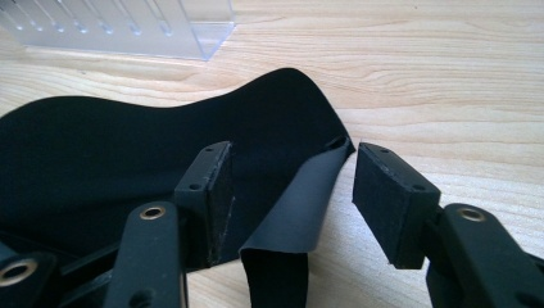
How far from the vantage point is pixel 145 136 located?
8.35 inches

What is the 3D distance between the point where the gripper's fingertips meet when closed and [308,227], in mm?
34

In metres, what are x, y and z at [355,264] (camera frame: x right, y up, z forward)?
(0.041, -0.054, 0.135)

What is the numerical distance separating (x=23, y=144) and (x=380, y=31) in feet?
1.012

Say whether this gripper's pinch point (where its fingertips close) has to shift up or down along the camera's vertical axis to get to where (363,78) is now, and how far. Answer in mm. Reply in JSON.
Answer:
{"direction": "up", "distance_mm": 62}

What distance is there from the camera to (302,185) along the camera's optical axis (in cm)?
15.3

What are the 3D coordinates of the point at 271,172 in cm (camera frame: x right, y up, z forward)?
(0.0, -1.2, 17.5)

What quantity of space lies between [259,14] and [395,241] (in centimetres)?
27.8

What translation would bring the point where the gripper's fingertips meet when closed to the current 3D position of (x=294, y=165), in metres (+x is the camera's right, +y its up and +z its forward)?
(0.005, 0.000, 0.061)

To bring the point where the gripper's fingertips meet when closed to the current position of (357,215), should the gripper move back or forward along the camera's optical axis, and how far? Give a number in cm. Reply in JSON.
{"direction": "forward", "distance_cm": 3.7}

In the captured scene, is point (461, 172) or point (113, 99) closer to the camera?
point (461, 172)

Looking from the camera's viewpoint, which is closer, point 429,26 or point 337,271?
point 337,271

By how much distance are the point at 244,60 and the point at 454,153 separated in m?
0.179

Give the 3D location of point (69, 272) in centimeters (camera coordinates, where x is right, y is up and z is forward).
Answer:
(-4.5, -2.7, 6.2)

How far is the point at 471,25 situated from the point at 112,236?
0.301 metres

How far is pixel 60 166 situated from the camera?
206mm

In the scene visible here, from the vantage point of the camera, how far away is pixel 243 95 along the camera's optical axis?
0.218m

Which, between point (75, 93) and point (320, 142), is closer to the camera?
point (320, 142)

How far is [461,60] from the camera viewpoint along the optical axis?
7.82 inches

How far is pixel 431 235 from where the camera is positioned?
0.232ft

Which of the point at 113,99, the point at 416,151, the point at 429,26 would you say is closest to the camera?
the point at 416,151

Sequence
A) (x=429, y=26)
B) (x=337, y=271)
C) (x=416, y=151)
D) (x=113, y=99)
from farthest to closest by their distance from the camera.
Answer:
(x=113, y=99) > (x=429, y=26) > (x=416, y=151) > (x=337, y=271)

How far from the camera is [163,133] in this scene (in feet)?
0.692

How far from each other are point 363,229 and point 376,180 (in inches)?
2.54

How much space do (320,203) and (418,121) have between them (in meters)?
0.087

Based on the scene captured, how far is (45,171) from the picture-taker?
20.5 cm

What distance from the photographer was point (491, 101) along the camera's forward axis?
0.174 meters
